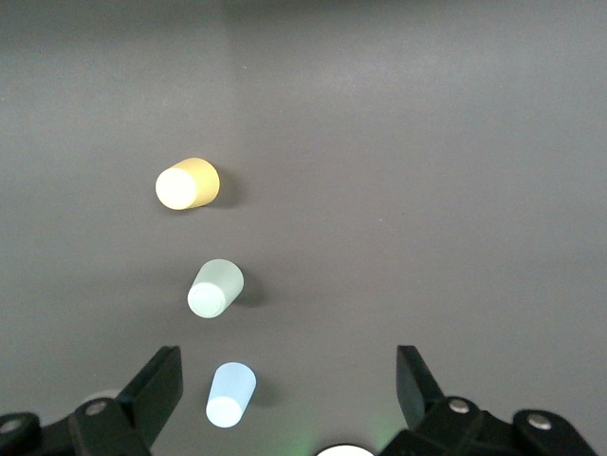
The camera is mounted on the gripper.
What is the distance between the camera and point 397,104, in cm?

It's roughly 54.2 cm from the lens.

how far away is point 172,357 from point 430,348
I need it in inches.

approx 23.1 in

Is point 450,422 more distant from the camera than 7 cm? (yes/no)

yes

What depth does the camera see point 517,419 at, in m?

I'd estimate 0.098 m.

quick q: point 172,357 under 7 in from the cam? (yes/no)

yes

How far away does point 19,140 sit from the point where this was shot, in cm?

Somewhere near 56.6 cm.

